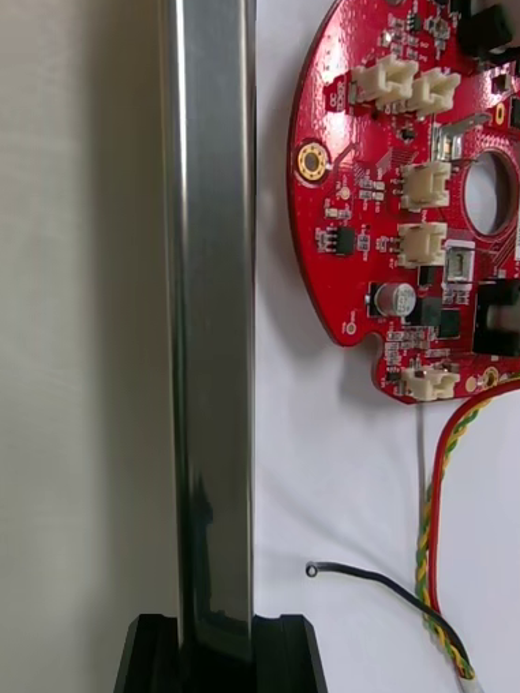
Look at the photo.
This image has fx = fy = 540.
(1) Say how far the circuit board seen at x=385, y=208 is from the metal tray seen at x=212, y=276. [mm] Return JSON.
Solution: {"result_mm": 64}
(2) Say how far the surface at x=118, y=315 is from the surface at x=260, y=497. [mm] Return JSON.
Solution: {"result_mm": 57}
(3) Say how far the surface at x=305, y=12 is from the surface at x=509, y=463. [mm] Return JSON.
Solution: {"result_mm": 132}
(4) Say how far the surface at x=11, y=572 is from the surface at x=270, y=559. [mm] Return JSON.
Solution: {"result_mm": 62}
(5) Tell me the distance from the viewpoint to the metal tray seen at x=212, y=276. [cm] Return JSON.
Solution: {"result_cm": 7.9}
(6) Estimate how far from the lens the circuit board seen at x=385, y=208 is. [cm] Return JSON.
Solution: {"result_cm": 12.7}
